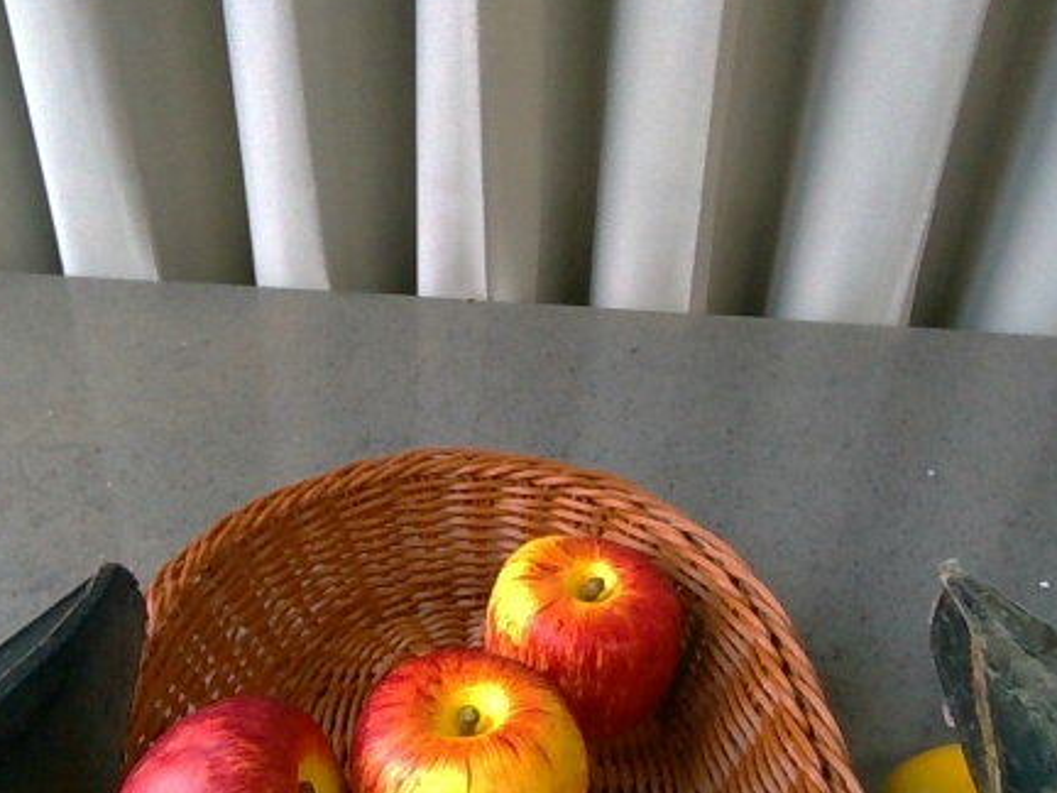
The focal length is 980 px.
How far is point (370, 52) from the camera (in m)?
0.639
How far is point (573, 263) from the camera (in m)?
0.719
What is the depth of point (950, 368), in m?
0.630
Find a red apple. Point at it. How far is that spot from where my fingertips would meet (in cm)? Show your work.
Where the fingertips would meet: pixel (524, 602), depth ≈ 10.2 cm
Red apple: pixel (583, 608), depth ≈ 33.7 cm
Forward = object depth - fingertip depth = 33.7 - 10.2 = 23.5 cm
Right of the fingertips ≈ 4.1 cm
Down from the fingertips ≈ 5.1 cm
Total distance = √(forward² + right² + down²) = √(23.5² + 4.1² + 5.1²) = 24.4 cm
